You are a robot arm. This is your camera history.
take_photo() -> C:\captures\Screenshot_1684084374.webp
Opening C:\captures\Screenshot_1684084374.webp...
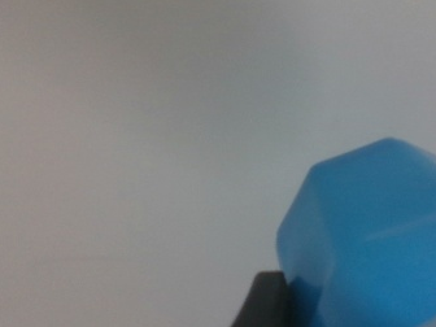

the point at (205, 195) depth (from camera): 17.3 cm
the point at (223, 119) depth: 16.7 cm
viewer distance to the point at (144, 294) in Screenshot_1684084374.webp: 18.2 cm
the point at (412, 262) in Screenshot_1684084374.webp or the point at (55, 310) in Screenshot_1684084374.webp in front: The point at (412, 262) in Screenshot_1684084374.webp
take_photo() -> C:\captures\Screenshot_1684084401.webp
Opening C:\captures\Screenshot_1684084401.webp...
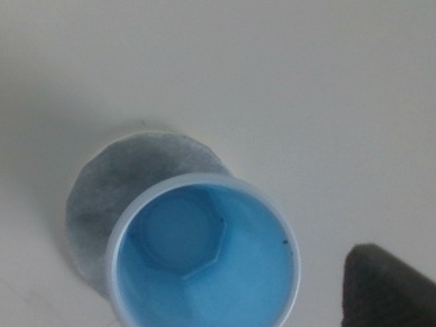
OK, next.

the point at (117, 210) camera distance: 28.6 cm
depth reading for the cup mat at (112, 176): 28.5 cm
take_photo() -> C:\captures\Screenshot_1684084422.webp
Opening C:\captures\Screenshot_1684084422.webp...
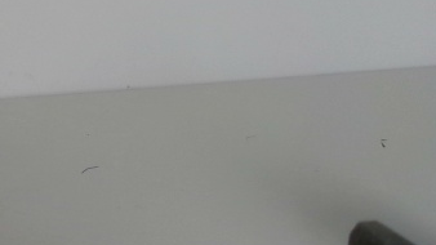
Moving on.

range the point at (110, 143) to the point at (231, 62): 17.5 cm
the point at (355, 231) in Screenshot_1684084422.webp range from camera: 11.9 cm
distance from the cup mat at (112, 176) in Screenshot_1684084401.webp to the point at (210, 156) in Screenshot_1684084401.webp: 4.8 cm
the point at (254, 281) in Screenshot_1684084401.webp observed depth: 26.7 cm
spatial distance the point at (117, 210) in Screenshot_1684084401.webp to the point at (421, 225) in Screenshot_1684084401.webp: 15.4 cm
